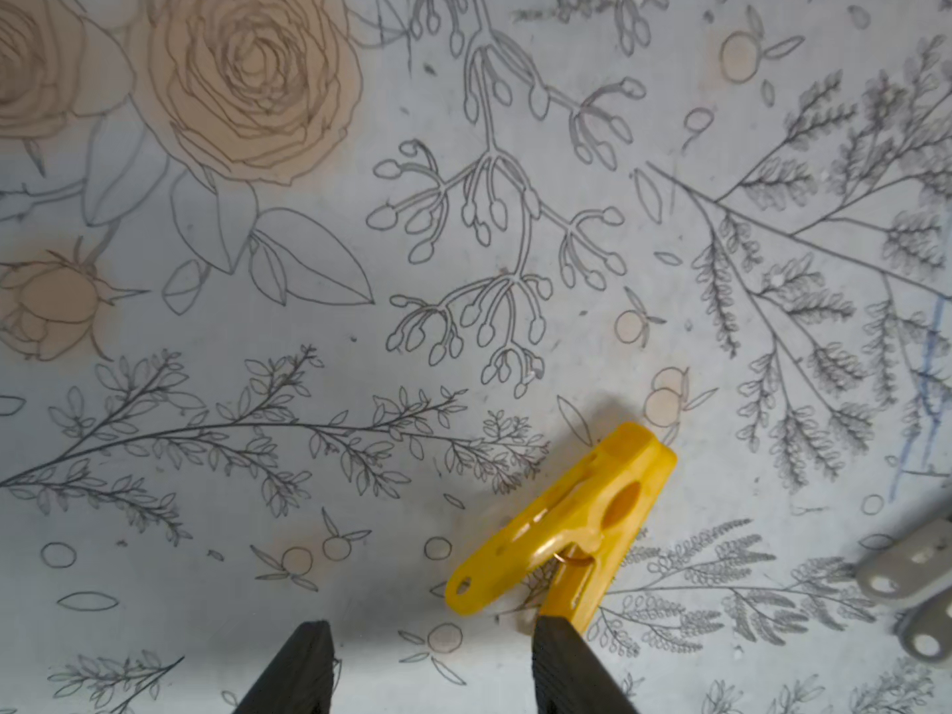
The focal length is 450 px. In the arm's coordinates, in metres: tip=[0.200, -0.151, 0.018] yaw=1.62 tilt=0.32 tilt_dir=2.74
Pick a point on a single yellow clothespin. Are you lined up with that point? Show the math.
Single yellow clothespin: pixel (576, 520)
Going straight down, the gripper lands at: (418, 607)
Error right in the image ≈ 0.031 m
Error up in the image ≈ 0.023 m
Image right, in the arm's axes = (cos(yaw), sin(yaw)) = (cos(1.62), sin(1.62)) = (-0.049, 0.999)
Image up, in the arm's axes = (-sin(yaw), cos(yaw)) = (-0.999, -0.049)
Move = error right × image right + error up × image up = 0.031 × (-0.049, 0.999) + 0.023 × (-0.999, -0.049) = (-0.024, 0.030) m
New position = tip + move = (0.200, -0.151) + (-0.024, 0.030) = (0.176, -0.121) m
Distance to move = √((-0.024)² + 0.030²) = 0.038 m
Lined up (within 0.02 m)? 0.038 ≥ 0.02, so no
